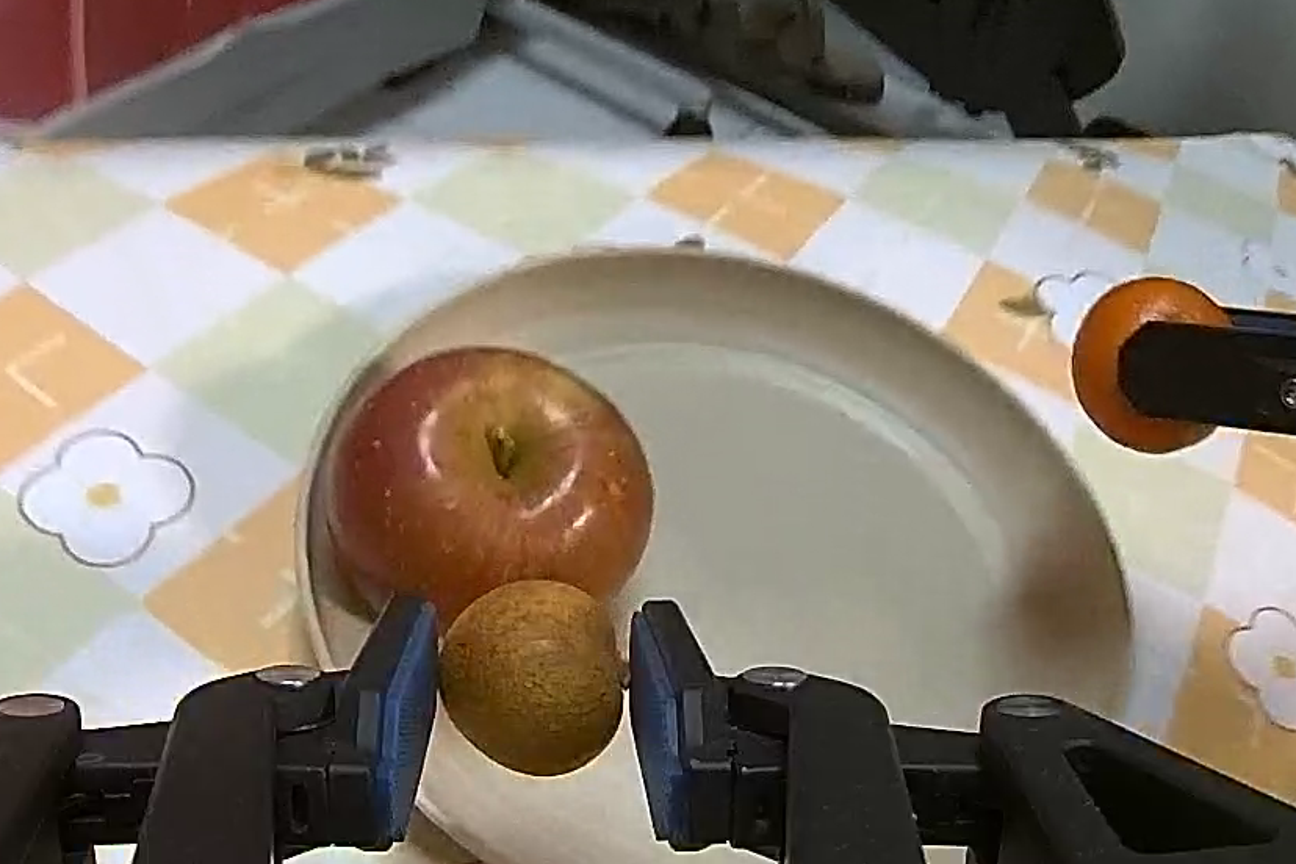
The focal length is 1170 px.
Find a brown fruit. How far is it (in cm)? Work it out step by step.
Pixel: (528, 672)
Opposite edges: (530, 581), (530, 774)
Size in the image = 774 - 581 = 193 px
Physical size ≈ 2.6 cm
Depth = focal length × physical size / size in the image = 1170 × 2.6 / 193 = 15.8 cm
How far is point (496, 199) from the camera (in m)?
0.385
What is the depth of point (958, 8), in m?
1.134
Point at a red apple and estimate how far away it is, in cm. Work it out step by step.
Pixel: (475, 475)
Opposite edges: (324, 508), (644, 454)
Size in the image = √((644 - 324)² + (508 - 454)²) = 325 px
Physical size ≈ 6.4 cm
Depth = focal length × physical size / size in the image = 1170 × 6.4 / 325 = 23.0 cm
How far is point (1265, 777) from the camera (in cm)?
24.6
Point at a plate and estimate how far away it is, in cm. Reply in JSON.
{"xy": [858, 503], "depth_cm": 29.6}
